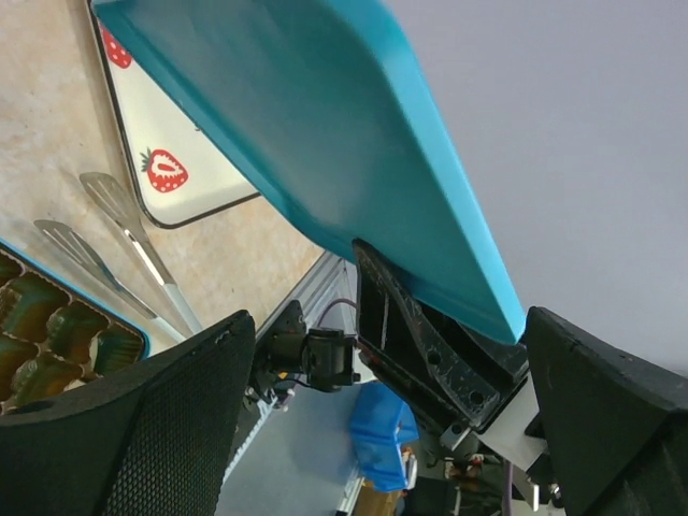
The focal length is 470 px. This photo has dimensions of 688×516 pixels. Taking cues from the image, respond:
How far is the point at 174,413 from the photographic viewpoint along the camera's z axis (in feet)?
0.316

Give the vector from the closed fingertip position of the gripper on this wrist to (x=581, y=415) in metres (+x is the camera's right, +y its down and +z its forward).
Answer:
(0.039, 0.017, -0.048)

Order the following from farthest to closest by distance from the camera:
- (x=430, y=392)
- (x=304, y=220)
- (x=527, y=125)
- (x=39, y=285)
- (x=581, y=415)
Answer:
(x=527, y=125), (x=39, y=285), (x=304, y=220), (x=430, y=392), (x=581, y=415)

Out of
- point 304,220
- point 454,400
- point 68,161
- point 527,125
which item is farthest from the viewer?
point 527,125

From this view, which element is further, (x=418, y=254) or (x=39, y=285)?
(x=39, y=285)

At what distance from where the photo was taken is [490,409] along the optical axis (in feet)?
0.850

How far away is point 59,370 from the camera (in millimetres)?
385

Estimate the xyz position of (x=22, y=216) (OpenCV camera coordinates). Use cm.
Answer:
(-25.8, -3.3, 39.9)

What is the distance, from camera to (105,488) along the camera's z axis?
7.4 centimetres

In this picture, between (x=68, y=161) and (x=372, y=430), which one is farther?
(x=372, y=430)

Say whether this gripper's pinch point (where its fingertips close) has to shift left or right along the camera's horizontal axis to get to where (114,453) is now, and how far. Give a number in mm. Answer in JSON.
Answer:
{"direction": "left", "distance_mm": 51}

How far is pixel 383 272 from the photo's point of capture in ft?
0.874

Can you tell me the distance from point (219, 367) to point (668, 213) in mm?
818

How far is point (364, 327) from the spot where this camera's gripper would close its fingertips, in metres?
0.160

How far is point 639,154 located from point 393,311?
2.015 feet

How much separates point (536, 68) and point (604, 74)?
9.8cm

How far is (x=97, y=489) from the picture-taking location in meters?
0.072

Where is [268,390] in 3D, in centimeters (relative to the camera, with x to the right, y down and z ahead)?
(-11.4, 20.3, 72.4)

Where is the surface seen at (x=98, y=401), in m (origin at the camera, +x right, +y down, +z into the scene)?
(-0.040, 0.024, 0.080)

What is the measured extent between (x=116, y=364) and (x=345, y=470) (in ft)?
2.419

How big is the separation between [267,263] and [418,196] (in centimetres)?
59.1

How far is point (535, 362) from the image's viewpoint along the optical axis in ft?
0.432

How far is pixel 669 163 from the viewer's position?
66.9 cm

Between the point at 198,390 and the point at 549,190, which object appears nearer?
the point at 198,390

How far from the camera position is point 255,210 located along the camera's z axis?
0.704 meters

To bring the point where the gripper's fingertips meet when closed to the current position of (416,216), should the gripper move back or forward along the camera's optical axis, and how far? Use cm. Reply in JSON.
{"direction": "forward", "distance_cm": 3.1}

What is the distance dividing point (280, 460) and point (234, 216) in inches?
16.18
